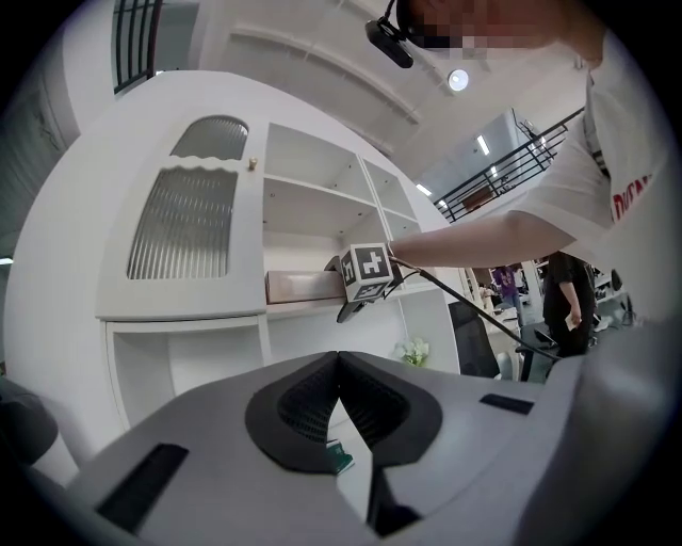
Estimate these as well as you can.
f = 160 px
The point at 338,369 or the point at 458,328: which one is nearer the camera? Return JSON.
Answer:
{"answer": "point at 338,369"}
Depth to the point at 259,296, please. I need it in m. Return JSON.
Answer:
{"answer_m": 0.237}
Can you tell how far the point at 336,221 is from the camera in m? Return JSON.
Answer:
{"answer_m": 0.563}
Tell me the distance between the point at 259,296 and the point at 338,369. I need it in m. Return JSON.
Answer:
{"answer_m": 0.200}
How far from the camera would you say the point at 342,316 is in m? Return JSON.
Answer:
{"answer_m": 0.350}
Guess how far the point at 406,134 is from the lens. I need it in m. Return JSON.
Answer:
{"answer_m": 3.667}
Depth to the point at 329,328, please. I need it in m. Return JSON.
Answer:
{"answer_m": 0.538}
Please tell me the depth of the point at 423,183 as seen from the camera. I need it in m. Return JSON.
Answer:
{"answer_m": 4.699}
